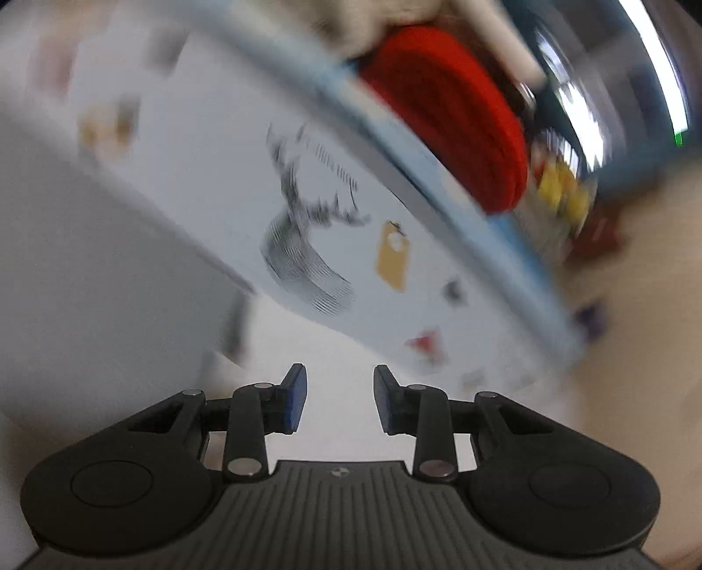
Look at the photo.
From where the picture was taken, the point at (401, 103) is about 660 millimetres away.
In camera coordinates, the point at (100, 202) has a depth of 203 millimetres.
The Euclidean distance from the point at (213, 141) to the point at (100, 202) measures 145 millimetres.
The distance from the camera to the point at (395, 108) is 669 millimetres.
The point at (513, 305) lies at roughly 820 millimetres from the camera.
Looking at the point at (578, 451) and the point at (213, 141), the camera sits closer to the point at (578, 451).
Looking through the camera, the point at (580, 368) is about 1348 millimetres away.
